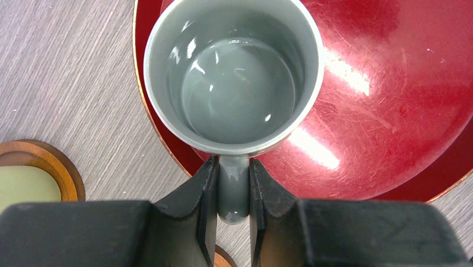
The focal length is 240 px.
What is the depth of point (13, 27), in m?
0.219
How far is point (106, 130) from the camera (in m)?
0.230
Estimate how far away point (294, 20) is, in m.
0.124
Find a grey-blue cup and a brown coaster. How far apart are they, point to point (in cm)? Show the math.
Grey-blue cup: pixel (233, 65), depth ≈ 15.1 cm
Brown coaster: pixel (22, 152), depth ≈ 23.0 cm
Gap across the image ≈ 21.4 cm
Depth gap = 23.0 - 15.1 = 7.9 cm
Total distance = √(gap across the image² + depth gap²) = √(21.4² + 7.9²) = 22.8 cm
